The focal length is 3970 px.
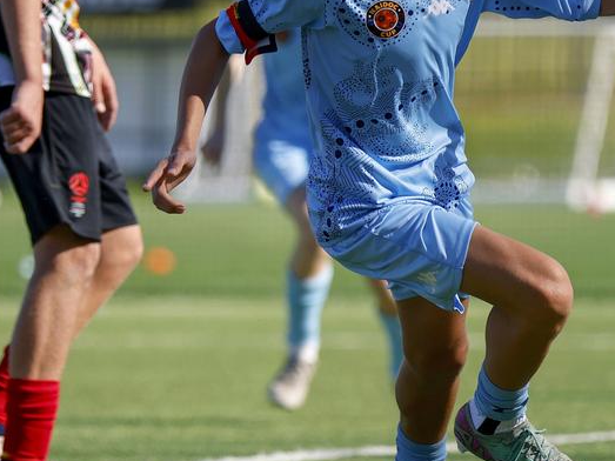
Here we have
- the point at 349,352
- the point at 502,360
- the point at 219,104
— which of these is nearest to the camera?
the point at 502,360

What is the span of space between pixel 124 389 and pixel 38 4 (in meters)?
7.49

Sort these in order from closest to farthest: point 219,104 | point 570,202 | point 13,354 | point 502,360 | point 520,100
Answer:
point 502,360 → point 13,354 → point 219,104 → point 570,202 → point 520,100

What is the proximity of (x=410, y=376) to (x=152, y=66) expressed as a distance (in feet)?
145

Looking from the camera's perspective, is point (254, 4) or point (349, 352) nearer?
point (254, 4)

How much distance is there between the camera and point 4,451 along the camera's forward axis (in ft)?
34.6

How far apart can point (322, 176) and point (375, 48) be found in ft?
1.08

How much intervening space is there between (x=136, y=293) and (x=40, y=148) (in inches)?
717

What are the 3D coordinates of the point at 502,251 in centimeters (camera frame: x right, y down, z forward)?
(43, 5, 869)

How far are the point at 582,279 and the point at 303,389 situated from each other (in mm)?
13807

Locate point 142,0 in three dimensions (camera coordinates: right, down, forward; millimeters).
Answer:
(-1913, -2671, 46123)

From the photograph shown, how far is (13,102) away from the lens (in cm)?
998

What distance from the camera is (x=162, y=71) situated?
5335cm

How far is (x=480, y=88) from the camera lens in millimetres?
66316

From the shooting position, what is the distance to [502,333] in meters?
8.91

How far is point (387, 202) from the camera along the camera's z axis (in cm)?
895

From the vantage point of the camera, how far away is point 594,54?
55329mm

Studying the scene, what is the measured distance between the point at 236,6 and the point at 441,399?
3.37 ft

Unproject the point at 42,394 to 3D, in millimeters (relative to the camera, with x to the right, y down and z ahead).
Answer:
(-702, 435, 10556)

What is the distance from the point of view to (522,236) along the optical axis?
123 ft

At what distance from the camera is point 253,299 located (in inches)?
1101

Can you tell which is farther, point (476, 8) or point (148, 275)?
point (148, 275)
